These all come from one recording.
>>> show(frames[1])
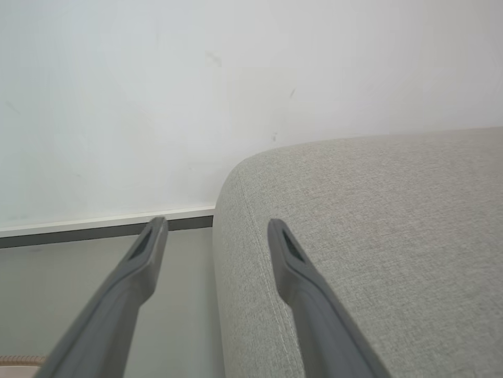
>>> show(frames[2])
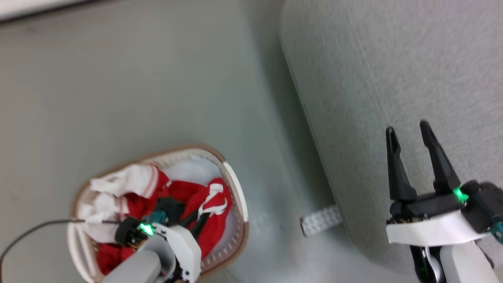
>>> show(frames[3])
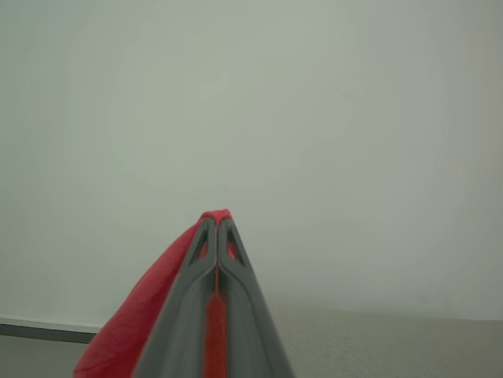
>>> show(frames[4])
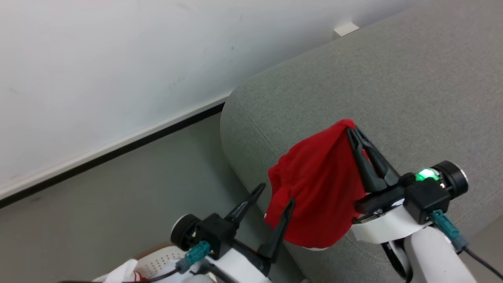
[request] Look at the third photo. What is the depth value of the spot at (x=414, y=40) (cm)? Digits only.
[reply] 73.6
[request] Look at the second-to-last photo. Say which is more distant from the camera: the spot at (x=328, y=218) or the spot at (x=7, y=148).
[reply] spot at (x=328, y=218)
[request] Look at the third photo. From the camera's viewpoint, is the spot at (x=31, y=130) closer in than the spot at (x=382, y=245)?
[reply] Yes.
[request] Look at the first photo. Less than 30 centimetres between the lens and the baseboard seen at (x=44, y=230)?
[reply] No.
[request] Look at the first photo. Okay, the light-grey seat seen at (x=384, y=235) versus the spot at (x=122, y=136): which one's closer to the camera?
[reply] light-grey seat seen at (x=384, y=235)
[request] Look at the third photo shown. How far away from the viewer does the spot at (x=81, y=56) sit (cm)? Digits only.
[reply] 55.4
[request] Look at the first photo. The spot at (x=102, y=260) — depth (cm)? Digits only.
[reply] 61.8
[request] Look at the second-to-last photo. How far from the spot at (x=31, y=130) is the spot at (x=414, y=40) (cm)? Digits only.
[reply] 99.7
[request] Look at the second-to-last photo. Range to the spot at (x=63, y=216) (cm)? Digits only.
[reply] 59.7
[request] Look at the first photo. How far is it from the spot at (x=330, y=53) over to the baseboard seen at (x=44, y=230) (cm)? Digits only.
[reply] 82.0
